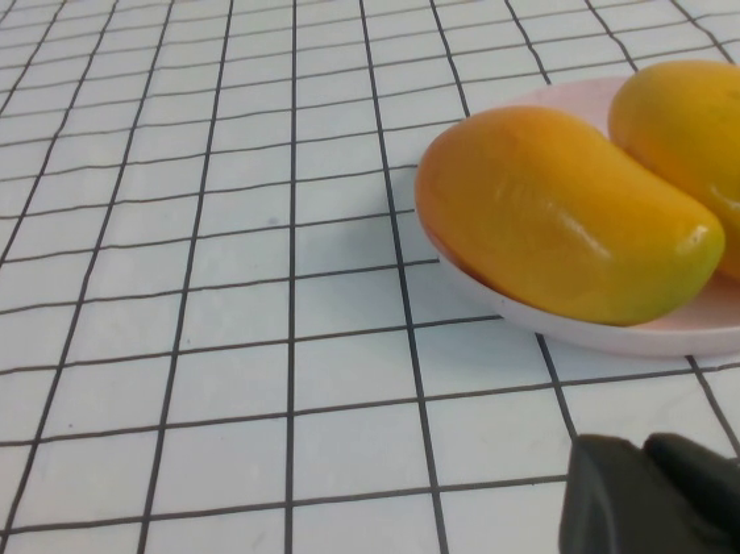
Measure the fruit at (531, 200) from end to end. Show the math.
Real size ~ 11.6 cm
Opposite edges: (440, 136), (678, 305)
Size in pixels = sqrt((678 - 440)**2 + (305 - 136)**2) = 292 px
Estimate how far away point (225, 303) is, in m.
0.36
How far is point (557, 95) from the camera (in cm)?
40.8
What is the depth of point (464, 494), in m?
0.26
